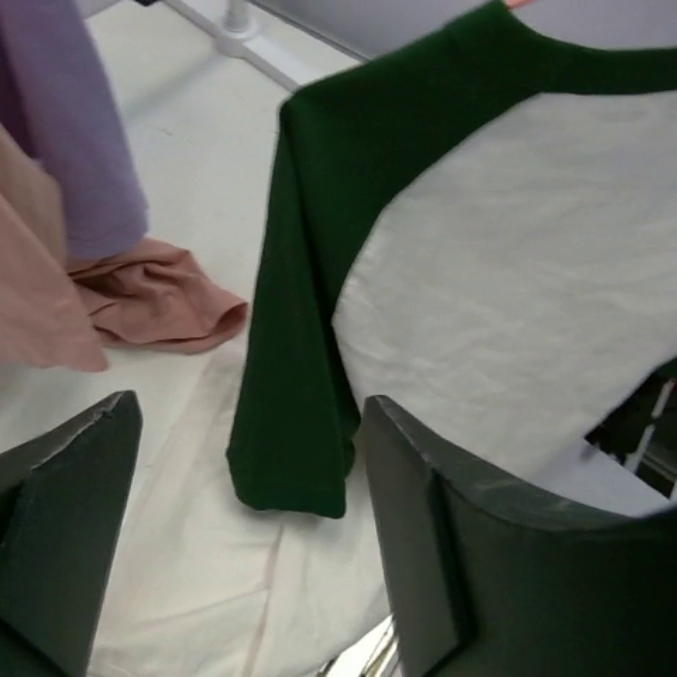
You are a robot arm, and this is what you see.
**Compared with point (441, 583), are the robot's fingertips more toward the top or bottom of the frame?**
The robot's fingertips are nearer the top of the frame than point (441, 583).

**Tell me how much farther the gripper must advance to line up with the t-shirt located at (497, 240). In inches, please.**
Close to 7.1 in.

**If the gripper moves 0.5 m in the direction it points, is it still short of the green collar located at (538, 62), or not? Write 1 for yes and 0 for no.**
0

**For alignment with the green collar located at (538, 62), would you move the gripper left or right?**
Right, as far as I can tell.

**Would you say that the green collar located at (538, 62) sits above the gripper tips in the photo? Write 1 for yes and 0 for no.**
1.

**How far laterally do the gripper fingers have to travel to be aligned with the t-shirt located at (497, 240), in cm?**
From here, 14.3 cm to the right.

